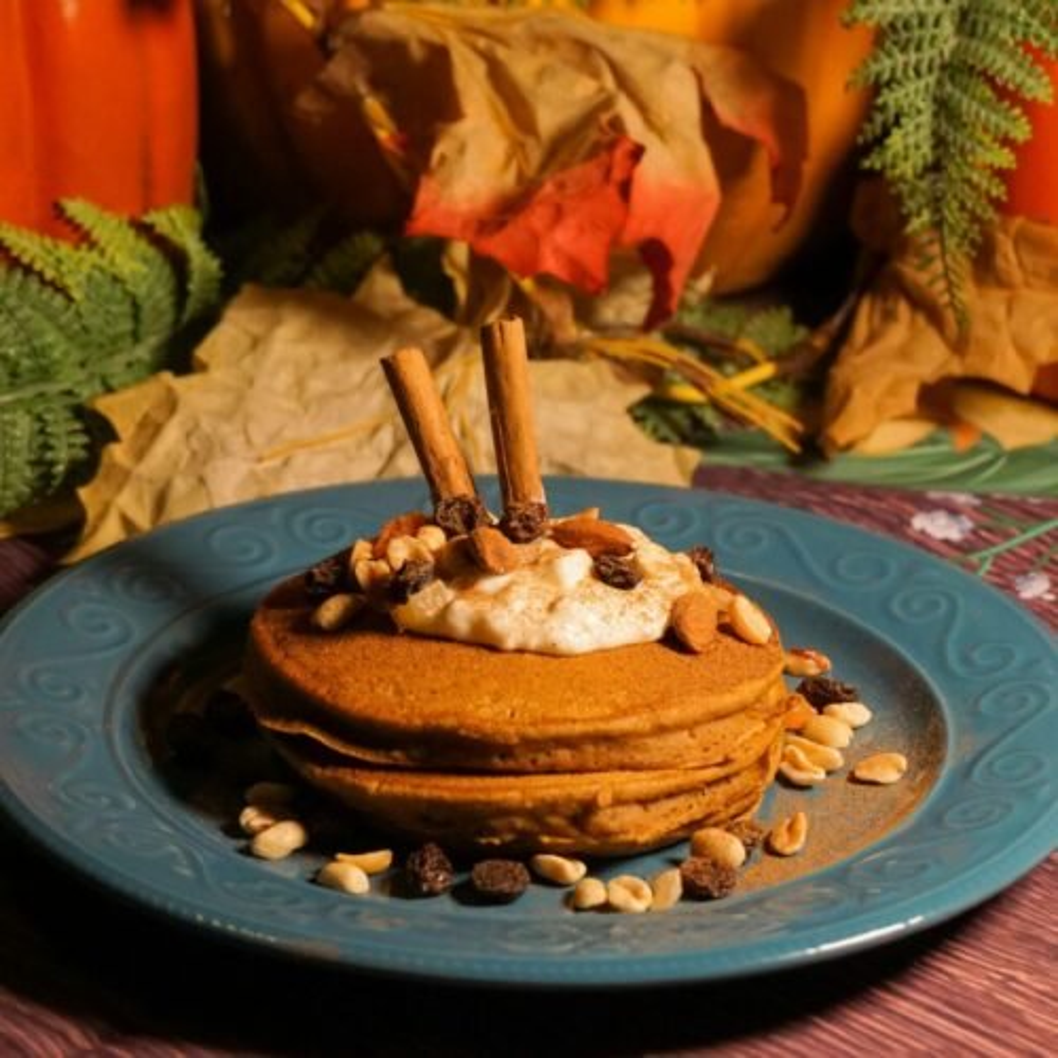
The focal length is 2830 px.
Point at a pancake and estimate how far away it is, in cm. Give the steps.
Position in the image: (508, 697)
Opposite edges: (246, 680), (779, 714)
Apparent size = sqrt((779 - 246)**2 + (714 - 680)**2) = 534 px
Real size ~ 12.5 cm
Distance = focal length * real size / apparent size = 2830 * 12.5 / 534 = 66.2 cm
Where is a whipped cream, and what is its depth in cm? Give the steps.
Position in the image: (555, 602)
Opposite edges: (394, 618), (699, 587)
Apparent size = sqrt((699 - 394)**2 + (618 - 587)**2) = 307 px
Real size ~ 7.3 cm
Distance = focal length * real size / apparent size = 2830 * 7.3 / 307 = 67.3 cm
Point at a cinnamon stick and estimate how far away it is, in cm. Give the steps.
Position in the image: (513, 428)
Opposite edges: (500, 320), (527, 538)
Apparent size = sqrt((527 - 500)**2 + (538 - 320)**2) = 220 px
Real size ~ 5.7 cm
Distance = focal length * real size / apparent size = 2830 * 5.7 / 220 = 73.3 cm
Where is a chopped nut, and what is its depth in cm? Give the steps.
Position in the image: (593, 536)
Opposite edges: (551, 530), (633, 544)
Apparent size = sqrt((633 - 551)**2 + (544 - 530)**2) = 83 px
Real size ~ 2.1 cm
Distance = focal length * real size / apparent size = 2830 * 2.1 / 83 = 71.6 cm
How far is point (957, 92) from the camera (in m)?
0.925
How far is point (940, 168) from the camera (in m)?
0.953
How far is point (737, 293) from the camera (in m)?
1.087
